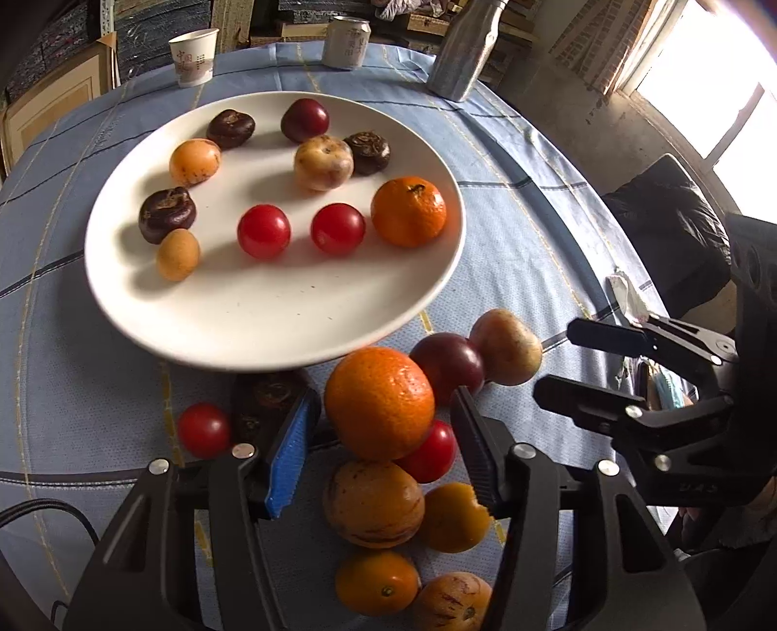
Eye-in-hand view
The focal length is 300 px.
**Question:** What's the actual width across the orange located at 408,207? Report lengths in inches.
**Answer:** 2 inches

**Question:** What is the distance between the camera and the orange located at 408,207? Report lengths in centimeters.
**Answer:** 16 centimeters

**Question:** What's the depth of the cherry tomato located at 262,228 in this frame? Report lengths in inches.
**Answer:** 6 inches

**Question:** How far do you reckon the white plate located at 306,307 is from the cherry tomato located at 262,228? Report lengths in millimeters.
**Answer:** 48 millimeters

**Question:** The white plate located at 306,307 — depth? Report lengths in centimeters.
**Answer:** 15 centimeters

